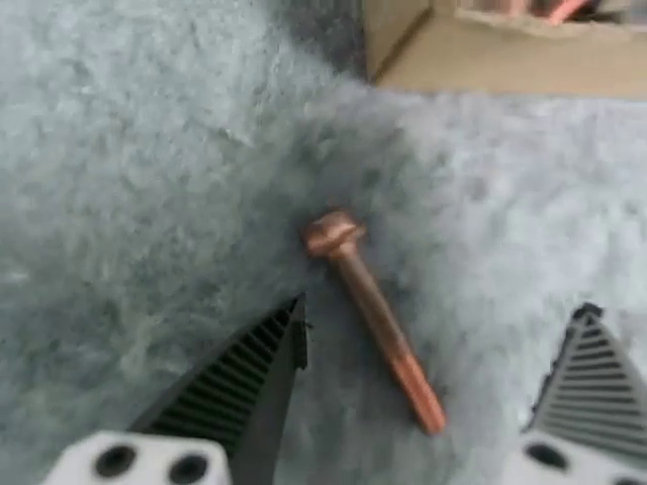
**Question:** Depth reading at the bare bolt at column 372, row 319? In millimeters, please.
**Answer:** 138 mm.

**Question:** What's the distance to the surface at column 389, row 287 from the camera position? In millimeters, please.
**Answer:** 147 mm.

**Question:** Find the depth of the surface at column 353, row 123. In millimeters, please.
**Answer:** 152 mm.

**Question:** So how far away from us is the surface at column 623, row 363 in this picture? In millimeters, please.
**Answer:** 97 mm.

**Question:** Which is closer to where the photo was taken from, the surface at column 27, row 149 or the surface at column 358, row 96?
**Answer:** The surface at column 27, row 149.

